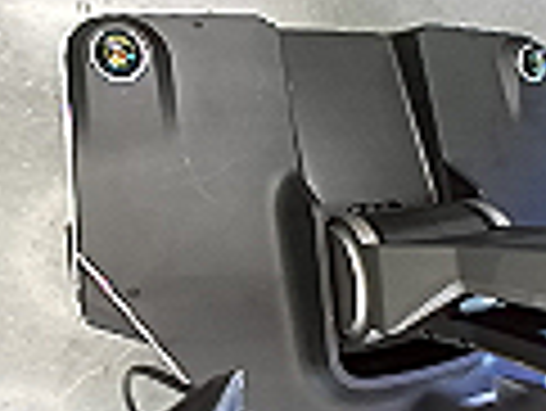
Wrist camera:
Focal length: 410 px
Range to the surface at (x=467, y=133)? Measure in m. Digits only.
0.520
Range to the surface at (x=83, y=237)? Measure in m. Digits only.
0.389
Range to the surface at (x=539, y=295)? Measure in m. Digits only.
0.223
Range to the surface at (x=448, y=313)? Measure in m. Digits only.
0.305
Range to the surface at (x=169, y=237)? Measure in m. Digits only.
0.405
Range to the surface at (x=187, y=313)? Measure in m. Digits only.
0.396
